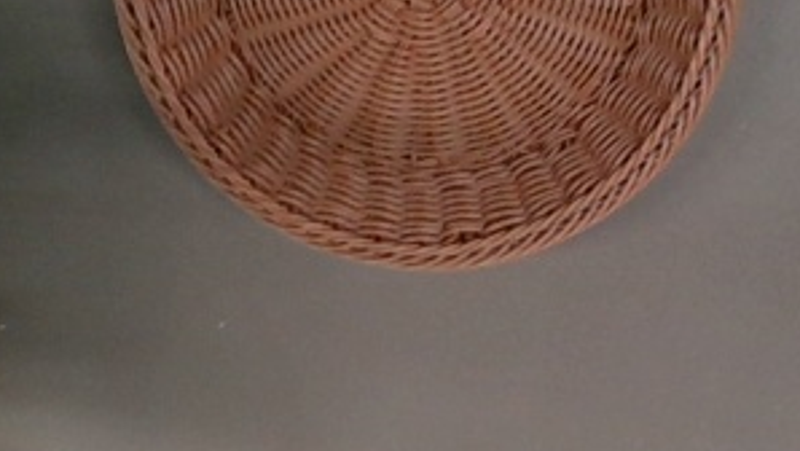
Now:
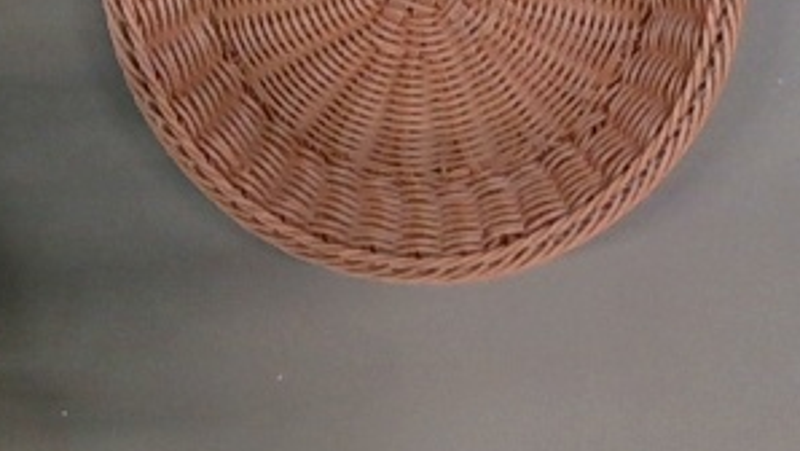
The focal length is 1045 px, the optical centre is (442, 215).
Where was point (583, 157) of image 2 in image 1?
[549, 169]
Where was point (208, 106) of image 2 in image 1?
[195, 60]
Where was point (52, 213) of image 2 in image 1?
[19, 134]
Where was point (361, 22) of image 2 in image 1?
[358, 5]
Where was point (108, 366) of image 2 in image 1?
[53, 289]
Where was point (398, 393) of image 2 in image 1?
[333, 356]
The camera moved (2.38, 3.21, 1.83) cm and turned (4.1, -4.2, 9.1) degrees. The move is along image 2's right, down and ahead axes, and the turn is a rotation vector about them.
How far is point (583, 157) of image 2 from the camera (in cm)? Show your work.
In image 1: (549, 169)
Lens distortion: small
Corrected for the turn = (549, 169) rotated by (-4.1, 4.2, -9.1) degrees = (624, 221)
Parallax in y = 221 − 157 = 64 px
Pixels from centre = 221 − 215 = 6 px
Depth = (focal length × move down − pixels from centre × move ahead) / parallax = (1045 × 3.21 − 6 × 1.83) / 64 = (3354.45 − 10.98) / 64 = 3343.47 / 64 = 52.2 cm
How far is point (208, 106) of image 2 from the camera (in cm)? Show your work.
In image 1: (195, 60)
Lens distortion: small
Corrected for the turn = (195, 60) rotated by (-4.1, 4.2, -9.1) degrees = (261, 171)
Parallax in y = 171 − 106 = 65 px
Pixels from centre = 171 − 215 = -44 px
Depth = (focal length × move down − pixels from centre × move ahead) / parallax = (1045 × 3.21 − (-44) × 1.83) / 65 = (3354.45 − (-80.52)) / 65 = 3434.97 / 65 = 52.8 cm
